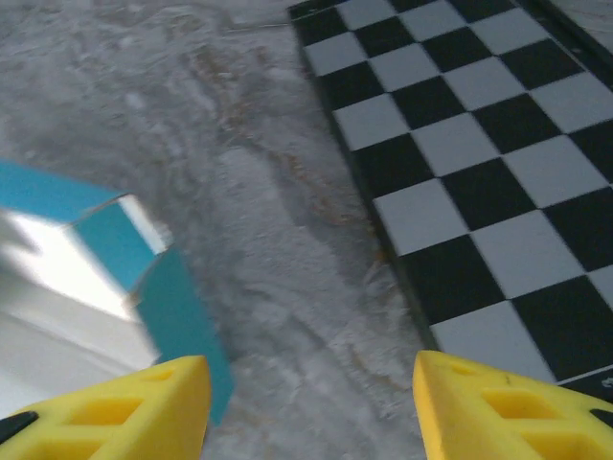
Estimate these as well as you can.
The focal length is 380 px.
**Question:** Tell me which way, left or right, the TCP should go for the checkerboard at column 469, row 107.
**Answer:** right

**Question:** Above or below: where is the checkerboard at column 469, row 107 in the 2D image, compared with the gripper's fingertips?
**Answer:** above

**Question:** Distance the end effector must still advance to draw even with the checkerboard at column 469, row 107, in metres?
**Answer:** around 0.182m

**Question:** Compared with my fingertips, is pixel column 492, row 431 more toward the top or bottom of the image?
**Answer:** bottom

